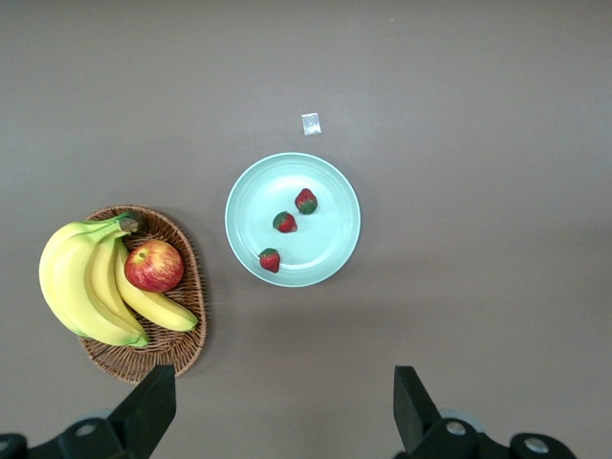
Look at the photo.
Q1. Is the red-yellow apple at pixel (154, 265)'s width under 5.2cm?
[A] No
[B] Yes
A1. A

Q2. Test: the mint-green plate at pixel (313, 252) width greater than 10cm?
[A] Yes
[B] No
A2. A

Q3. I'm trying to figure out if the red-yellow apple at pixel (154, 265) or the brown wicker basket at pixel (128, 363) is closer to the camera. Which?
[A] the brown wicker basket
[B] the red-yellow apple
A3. B

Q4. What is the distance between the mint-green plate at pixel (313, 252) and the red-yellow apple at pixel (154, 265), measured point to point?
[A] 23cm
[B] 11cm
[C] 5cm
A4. A

